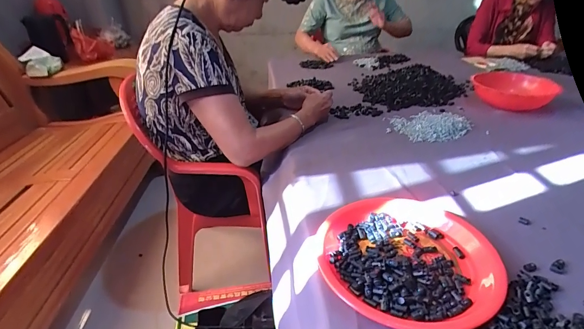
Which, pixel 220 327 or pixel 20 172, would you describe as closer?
pixel 220 327

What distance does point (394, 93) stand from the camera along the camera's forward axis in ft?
3.70

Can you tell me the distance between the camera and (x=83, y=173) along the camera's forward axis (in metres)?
1.24

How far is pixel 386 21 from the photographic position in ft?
5.90

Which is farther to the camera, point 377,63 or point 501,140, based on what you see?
point 377,63

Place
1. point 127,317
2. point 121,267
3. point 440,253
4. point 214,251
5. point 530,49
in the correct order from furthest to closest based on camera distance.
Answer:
point 530,49, point 214,251, point 121,267, point 127,317, point 440,253

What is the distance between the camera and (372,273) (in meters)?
0.48

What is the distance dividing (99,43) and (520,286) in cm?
254.3

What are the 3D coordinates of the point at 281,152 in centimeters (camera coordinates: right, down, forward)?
(-2.7, -2.9, 86.7)

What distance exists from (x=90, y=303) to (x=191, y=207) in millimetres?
510

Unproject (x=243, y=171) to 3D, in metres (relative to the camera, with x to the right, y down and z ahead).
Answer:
(-0.120, 0.017, 0.850)

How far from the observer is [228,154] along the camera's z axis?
840 mm

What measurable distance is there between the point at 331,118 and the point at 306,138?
6.91 inches

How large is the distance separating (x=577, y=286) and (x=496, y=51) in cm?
153.7

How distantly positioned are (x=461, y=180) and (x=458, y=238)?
0.822 feet

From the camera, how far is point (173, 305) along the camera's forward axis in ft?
3.35

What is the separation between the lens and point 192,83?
30.82 inches

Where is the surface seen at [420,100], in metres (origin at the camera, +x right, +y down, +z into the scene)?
(0.413, -0.206, 1.102)

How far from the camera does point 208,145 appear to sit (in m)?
0.90

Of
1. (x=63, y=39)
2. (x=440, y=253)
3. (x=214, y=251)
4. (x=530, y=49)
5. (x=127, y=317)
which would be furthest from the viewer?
(x=63, y=39)

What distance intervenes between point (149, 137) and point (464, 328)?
0.80 meters

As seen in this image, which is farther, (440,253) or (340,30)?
(340,30)

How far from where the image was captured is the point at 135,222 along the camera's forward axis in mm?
1661
